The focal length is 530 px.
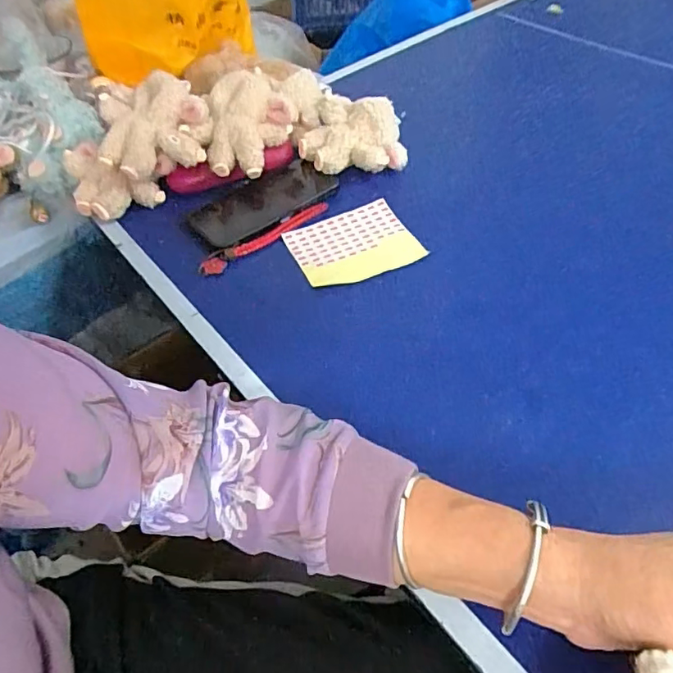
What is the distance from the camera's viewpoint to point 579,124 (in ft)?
2.17

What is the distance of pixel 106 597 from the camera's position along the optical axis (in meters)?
0.44

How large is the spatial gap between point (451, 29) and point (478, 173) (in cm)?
36.0

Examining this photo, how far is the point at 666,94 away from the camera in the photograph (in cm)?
66.4

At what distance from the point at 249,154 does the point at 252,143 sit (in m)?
0.01

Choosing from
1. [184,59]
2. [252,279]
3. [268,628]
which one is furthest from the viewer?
[184,59]

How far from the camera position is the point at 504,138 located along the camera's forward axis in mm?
685

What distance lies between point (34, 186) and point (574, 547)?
68.1 cm

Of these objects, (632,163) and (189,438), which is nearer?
(189,438)

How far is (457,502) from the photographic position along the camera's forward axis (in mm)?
302

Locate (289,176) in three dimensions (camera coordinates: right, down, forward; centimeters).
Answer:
(-5.8, -19.6, 64.5)

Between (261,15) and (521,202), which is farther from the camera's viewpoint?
(261,15)

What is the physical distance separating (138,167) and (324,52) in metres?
0.99

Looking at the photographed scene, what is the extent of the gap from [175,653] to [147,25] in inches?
29.36

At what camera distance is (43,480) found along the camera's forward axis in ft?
0.82

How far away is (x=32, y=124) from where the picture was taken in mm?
636

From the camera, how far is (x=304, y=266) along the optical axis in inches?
20.60

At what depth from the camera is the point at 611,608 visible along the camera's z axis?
0.25 m

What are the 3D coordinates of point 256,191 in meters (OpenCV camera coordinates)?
(-0.090, -0.162, 0.586)

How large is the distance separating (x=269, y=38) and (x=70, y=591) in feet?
4.43

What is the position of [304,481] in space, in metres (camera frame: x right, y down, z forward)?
(-0.020, 0.086, 0.320)

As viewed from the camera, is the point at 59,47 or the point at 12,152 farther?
the point at 59,47

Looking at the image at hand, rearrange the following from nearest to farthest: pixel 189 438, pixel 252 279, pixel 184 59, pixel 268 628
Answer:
1. pixel 189 438
2. pixel 268 628
3. pixel 252 279
4. pixel 184 59
